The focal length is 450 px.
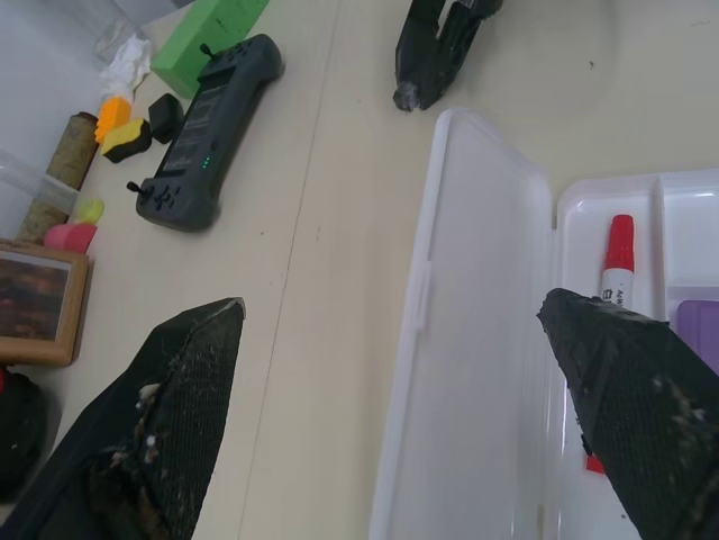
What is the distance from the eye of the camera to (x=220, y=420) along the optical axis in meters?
0.085

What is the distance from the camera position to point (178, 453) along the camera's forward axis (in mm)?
66

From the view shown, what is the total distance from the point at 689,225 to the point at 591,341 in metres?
0.199

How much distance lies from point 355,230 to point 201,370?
0.277 m

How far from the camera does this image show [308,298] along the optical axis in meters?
0.341

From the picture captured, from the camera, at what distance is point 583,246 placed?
24.8cm

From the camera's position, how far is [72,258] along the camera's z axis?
53.1 centimetres

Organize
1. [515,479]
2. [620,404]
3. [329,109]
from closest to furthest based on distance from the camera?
[620,404] → [515,479] → [329,109]

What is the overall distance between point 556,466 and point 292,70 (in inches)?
17.85

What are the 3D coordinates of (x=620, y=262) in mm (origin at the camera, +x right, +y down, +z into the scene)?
(133, -4, 224)

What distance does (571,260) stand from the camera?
24.8cm

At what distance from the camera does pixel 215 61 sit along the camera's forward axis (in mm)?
513

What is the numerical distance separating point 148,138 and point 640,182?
0.576 m

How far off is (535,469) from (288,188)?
0.302 m

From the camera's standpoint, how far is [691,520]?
6.1cm

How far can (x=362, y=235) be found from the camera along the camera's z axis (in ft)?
1.120

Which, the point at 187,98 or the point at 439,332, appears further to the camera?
the point at 187,98

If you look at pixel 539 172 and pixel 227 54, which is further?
pixel 227 54

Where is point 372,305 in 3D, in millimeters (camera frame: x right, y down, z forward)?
(9, 24, 309)

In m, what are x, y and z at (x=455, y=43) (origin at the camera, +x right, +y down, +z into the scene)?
(0.071, -0.166, 0.323)

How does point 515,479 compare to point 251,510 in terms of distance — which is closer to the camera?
point 515,479

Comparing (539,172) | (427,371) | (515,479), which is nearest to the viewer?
(427,371)

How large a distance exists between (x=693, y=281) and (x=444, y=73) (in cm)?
22.1
